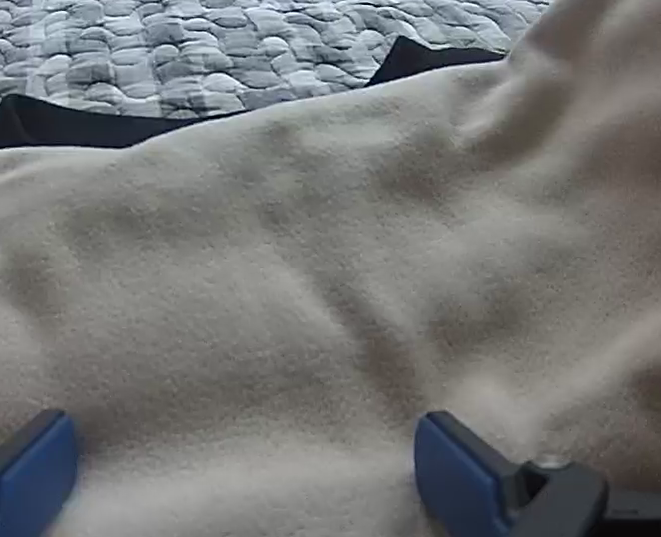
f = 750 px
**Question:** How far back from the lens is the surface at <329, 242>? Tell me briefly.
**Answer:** The surface at <329, 242> lies at roughly 20.3cm from the camera.

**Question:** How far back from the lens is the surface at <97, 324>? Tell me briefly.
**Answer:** The surface at <97, 324> lies at roughly 17.5cm from the camera.

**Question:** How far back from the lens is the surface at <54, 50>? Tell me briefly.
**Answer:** The surface at <54, 50> lies at roughly 29.9cm from the camera.

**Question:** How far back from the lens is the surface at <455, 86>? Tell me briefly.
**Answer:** The surface at <455, 86> lies at roughly 25.2cm from the camera.

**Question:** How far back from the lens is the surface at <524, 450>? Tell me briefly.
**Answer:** The surface at <524, 450> lies at roughly 16.1cm from the camera.

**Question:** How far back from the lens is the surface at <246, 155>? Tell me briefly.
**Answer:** The surface at <246, 155> lies at roughly 21.5cm from the camera.

